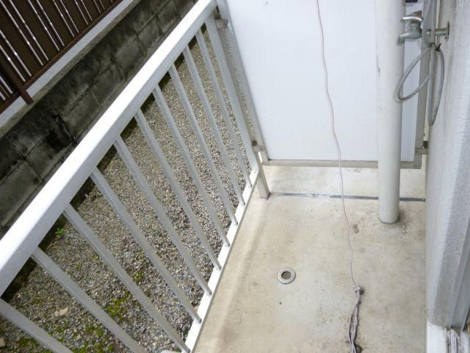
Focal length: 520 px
I'm wondering whether the railing baluster at <175, 184> is less wide than 0.04 metres.
(1) No (2) Yes
2
